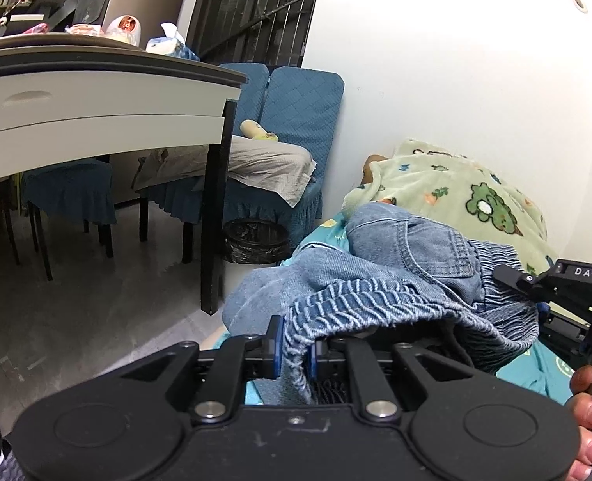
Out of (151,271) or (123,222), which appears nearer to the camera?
(151,271)

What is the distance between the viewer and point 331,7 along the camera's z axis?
1.04 metres

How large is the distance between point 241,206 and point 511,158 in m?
1.13

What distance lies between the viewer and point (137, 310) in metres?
0.84

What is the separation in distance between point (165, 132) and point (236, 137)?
19.30 inches

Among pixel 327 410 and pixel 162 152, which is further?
pixel 162 152

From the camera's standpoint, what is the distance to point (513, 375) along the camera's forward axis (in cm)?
31.6

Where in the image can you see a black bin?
(257, 242)

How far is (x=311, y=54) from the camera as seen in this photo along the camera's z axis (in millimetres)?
1154

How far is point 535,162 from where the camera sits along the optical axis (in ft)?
2.98

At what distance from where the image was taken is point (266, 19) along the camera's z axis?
48.90 inches

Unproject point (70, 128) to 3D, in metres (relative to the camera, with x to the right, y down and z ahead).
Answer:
(-0.354, -0.183, 0.330)

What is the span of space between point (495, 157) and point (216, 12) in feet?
5.71

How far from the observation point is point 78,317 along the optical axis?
722mm

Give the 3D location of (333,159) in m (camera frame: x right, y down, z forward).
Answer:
(0.169, -0.366, 1.268)

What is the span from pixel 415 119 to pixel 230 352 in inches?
49.31

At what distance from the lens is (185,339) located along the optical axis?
78.0 centimetres

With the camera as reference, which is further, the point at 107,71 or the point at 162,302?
the point at 162,302

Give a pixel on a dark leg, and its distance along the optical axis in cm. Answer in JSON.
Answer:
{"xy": [212, 222], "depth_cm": 77.9}
